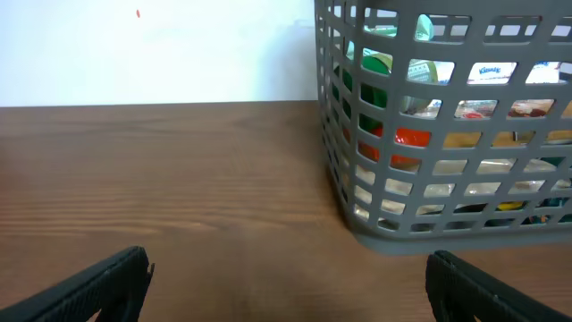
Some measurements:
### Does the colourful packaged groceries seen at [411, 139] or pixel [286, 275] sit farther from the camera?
Pixel [286, 275].

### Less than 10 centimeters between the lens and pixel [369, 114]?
Nope.

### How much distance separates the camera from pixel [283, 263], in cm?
28.0 centimeters.

